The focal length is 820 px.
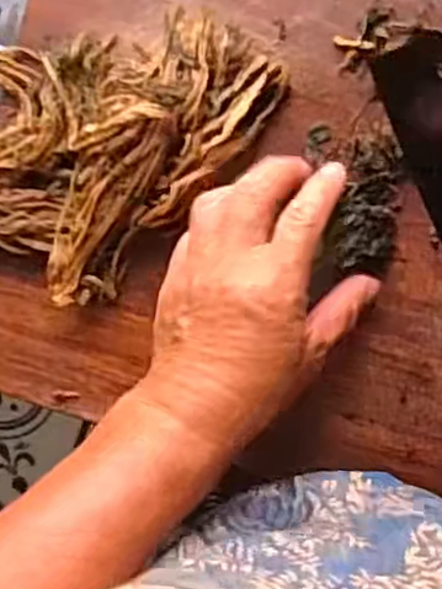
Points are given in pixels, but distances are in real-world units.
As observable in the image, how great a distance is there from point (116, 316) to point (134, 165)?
0.09m

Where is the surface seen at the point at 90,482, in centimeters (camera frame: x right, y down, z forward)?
(-5.5, 8.0, 35.1)

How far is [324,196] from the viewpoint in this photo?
38.9cm

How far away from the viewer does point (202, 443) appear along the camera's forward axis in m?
0.36

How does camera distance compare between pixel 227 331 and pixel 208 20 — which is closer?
pixel 227 331

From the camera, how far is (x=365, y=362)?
0.45m

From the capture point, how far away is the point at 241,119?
0.42 m

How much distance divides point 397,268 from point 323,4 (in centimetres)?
14.8

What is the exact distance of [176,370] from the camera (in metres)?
0.38

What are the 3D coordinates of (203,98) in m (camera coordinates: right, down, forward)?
(-0.009, -0.102, 0.427)

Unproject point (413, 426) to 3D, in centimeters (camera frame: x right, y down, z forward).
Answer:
(10.6, 7.3, 44.2)

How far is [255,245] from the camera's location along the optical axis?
37.4cm

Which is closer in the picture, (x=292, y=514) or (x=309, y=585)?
(x=309, y=585)

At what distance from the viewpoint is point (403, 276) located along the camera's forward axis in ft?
1.44

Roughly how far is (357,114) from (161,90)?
0.344 ft

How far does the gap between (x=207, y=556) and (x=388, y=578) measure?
0.07m

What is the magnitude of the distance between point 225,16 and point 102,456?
245 millimetres

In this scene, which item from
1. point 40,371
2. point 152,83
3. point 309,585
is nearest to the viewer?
point 309,585

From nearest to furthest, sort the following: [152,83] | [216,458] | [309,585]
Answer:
[309,585] < [216,458] < [152,83]

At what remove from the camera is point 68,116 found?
0.44m

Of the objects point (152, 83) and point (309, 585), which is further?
point (152, 83)

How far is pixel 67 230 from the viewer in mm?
440

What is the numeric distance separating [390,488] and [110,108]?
23.6cm
